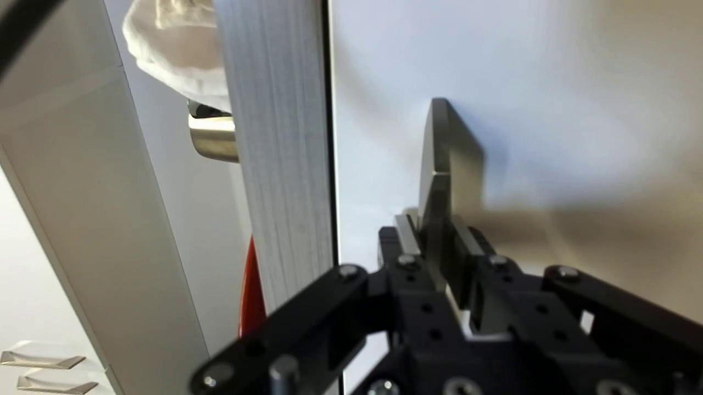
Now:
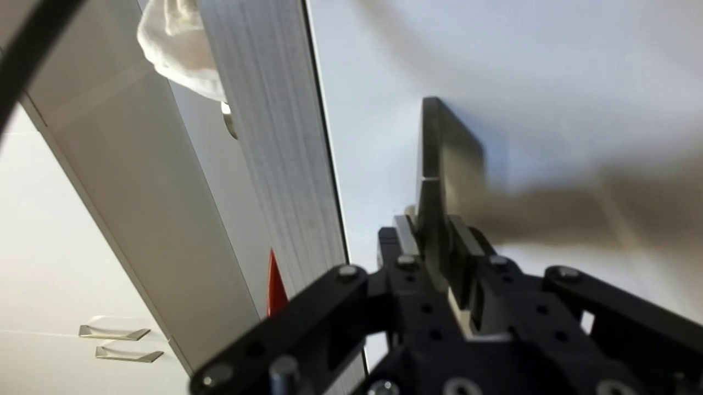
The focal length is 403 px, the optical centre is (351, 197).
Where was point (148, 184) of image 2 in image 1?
[98, 197]
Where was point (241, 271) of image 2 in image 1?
[192, 296]
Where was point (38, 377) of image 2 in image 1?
out of view
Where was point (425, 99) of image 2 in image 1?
[434, 99]
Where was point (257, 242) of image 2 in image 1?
[212, 266]
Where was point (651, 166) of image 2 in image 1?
[639, 180]
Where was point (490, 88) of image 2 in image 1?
[495, 96]
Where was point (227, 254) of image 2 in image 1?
[177, 277]
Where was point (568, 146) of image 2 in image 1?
[565, 157]
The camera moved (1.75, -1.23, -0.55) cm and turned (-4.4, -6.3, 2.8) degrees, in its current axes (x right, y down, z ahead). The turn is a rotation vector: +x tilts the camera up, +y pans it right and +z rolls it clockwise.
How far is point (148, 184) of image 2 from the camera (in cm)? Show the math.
Same point in image 1: (98, 197)
Lens distortion: small
With the camera's turn undone = (98, 197) rotated by (4.4, 6.3, -2.8) degrees = (155, 178)
Shift in x = 155 - 148 = 7 px, too small to triangulate
Depth ≈ 80.7 cm
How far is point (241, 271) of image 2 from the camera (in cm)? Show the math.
Same point in image 1: (192, 296)
Lens distortion: small
With the camera's turn undone = (192, 296) rotated by (4.4, 6.3, -2.8) degrees = (247, 267)
Shift in x = 247 - 241 = 6 px, too small to triangulate
Depth ≈ 120.2 cm
